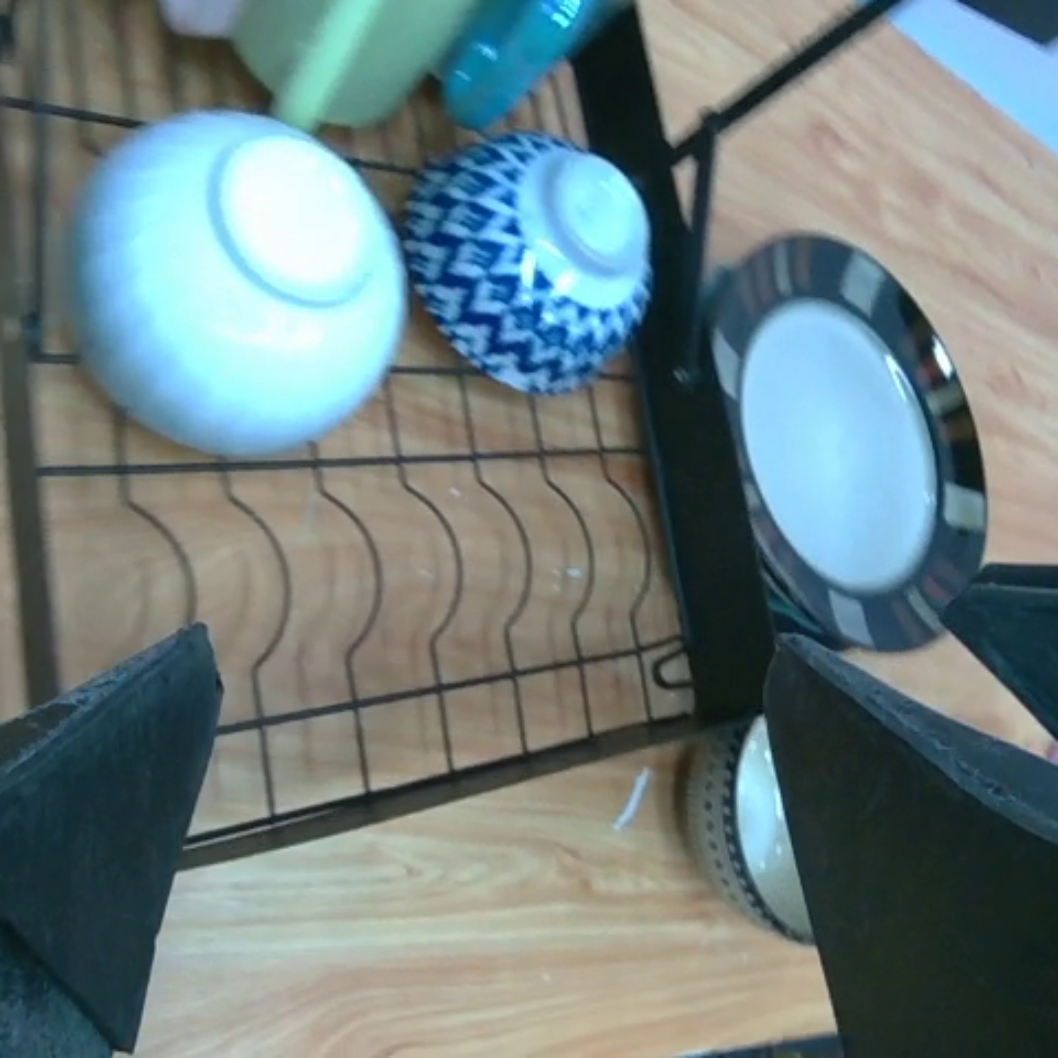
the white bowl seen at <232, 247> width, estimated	0.11 meters.
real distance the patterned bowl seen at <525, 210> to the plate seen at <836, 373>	0.23 meters.
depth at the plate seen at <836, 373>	0.52 meters.
